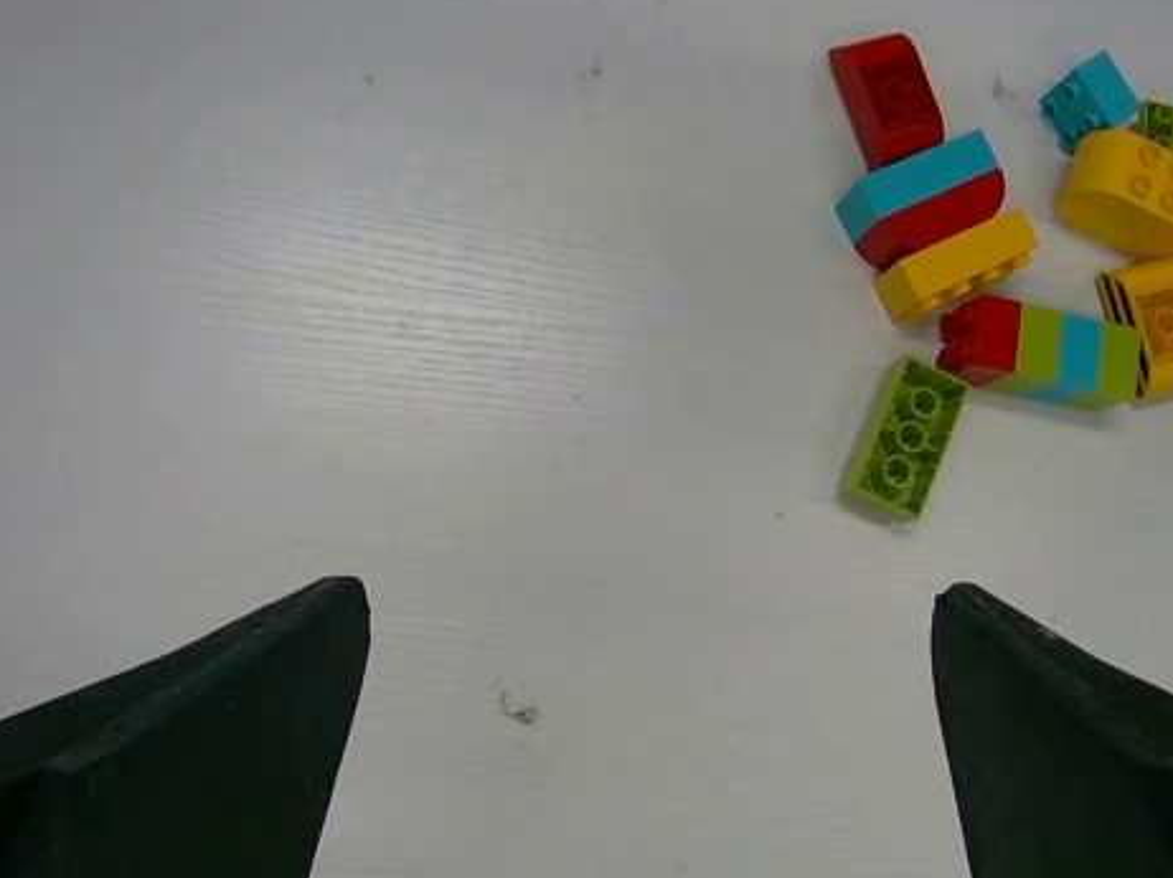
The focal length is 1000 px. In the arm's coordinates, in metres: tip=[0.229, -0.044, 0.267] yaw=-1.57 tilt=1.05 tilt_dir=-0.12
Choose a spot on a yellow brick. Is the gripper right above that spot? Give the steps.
Yellow brick: pixel (983, 255)
Where the gripper would land: (533, 627)
Offset right in the picture ≈ 0.180 m
Offset up in the picture ≈ 0.156 m
Picture right, in the arm's axes = (cos(yaw), sin(yaw)) = (cos(-1.57), sin(-1.57)) = (0.001, -1.000)
Picture up, in the arm's axes = (-sin(yaw), cos(yaw)) = (1.000, 0.001)
Move = offset right * picture right + offset up * picture up = 0.180 * (0.001, -1.000) + 0.156 * (1.000, 0.001) = (0.156, -0.180) m
Target = tip + move = (0.229, -0.044) + (0.156, -0.180) = (0.385, -0.224) m
Length of the move = sqrt(0.156^2 + (-0.180)^2) = 0.238 m
Lined up (within 0.02 m)? 0.238 >= 0.02, so no
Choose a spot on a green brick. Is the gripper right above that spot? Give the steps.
Green brick: pixel (917, 409)
Where the gripper would land: (533, 627)
Offset right in the picture ≈ 0.159 m
Offset up in the picture ≈ 0.093 m
Picture right, in the arm's axes = (cos(yaw), sin(yaw)) = (cos(-1.57), sin(-1.57)) = (0.001, -1.000)
Picture up, in the arm's axes = (-sin(yaw), cos(yaw)) = (1.000, 0.001)
Move = offset right * picture right + offset up * picture up = 0.159 * (0.001, -1.000) + 0.093 * (1.000, 0.001) = (0.093, -0.159) m
Target = tip + move = (0.229, -0.044) + (0.093, -0.159) = (0.322, -0.203) m
Length of the move = sqrt(0.093^2 + (-0.159)^2) = 0.184 m
Lined up (within 0.02 m)? 0.184 >= 0.02, so no
